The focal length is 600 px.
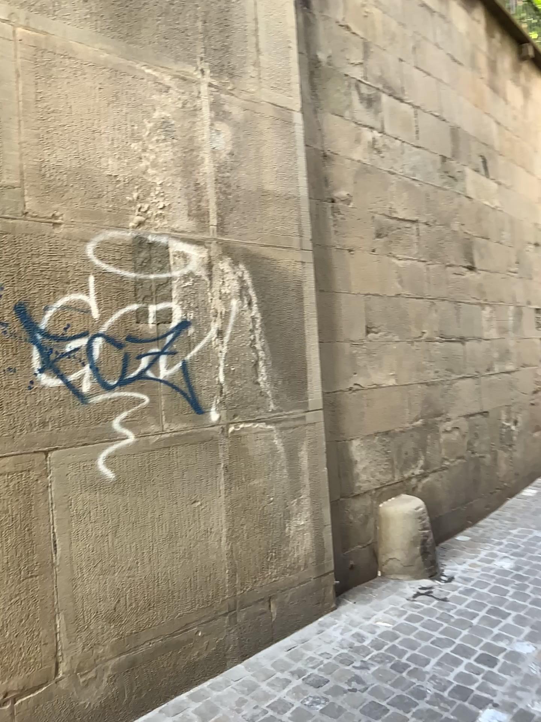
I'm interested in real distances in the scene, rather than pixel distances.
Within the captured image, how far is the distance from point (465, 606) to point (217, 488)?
158cm

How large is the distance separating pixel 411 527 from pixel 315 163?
2305 mm

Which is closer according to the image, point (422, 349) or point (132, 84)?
point (132, 84)

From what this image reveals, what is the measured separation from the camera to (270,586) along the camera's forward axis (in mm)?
3086

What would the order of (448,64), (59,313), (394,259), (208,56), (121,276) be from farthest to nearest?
1. (448,64)
2. (394,259)
3. (208,56)
4. (121,276)
5. (59,313)

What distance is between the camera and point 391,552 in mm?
3748

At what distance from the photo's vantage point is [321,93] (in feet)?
12.0

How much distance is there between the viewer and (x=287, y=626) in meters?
3.13

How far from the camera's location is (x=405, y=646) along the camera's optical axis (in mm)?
2951

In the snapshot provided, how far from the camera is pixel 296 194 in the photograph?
10.9 ft

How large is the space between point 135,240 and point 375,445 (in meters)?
2.10

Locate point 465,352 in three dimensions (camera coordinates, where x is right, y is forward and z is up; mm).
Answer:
(1539, 4793, 50)

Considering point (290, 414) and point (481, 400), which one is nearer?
point (290, 414)

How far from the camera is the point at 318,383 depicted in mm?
3438

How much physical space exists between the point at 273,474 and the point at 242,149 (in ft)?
5.47

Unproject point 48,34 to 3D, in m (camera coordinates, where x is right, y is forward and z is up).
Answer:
(-0.90, 2.41, 1.30)

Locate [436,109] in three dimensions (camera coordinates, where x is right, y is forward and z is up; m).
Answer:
(1.29, 4.69, 1.94)

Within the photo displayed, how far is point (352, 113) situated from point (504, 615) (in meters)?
3.11

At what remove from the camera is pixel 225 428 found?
2920 millimetres

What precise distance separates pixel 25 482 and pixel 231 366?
1.08 m

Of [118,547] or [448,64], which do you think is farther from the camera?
[448,64]

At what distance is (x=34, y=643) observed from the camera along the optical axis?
2.28 m

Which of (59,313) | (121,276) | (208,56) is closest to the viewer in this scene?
(59,313)
